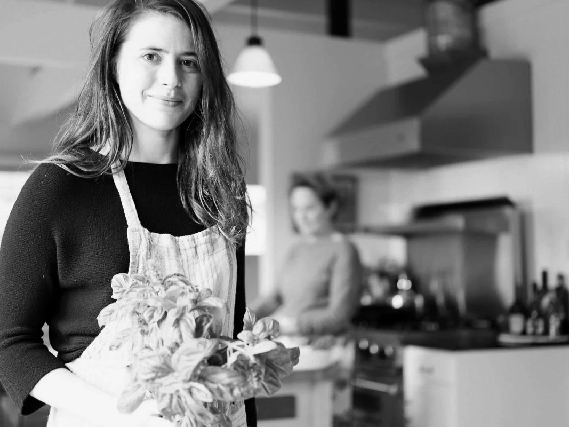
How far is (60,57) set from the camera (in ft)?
14.5

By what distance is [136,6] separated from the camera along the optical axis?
1230 millimetres

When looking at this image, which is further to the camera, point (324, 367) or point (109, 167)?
point (324, 367)

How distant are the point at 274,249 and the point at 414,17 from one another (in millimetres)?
2366

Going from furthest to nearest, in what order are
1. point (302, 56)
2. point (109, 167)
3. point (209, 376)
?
point (302, 56), point (109, 167), point (209, 376)

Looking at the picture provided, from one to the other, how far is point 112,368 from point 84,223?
219 millimetres

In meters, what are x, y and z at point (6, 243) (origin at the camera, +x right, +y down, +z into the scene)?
(-0.40, 0.04, 1.13)

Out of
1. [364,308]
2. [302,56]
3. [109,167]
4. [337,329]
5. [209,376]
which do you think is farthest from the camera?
[302,56]

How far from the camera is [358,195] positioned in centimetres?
575

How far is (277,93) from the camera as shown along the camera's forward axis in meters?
5.39

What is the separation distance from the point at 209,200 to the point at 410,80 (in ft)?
12.6

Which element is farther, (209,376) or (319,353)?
(319,353)

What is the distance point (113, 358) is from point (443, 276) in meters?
3.90

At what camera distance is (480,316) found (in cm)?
459

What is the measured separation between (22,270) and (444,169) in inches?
168

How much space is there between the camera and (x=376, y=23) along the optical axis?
6.52 metres

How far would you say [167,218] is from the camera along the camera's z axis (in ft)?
4.21

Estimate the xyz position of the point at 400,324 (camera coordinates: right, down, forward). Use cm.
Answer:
(65, 62, 442)

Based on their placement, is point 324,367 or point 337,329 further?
point 337,329

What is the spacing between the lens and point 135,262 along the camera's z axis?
1.20 m

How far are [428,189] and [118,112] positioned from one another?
421 cm

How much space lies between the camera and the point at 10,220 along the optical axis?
114cm

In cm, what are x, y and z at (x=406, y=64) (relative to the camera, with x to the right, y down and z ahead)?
(86, -106, 561)
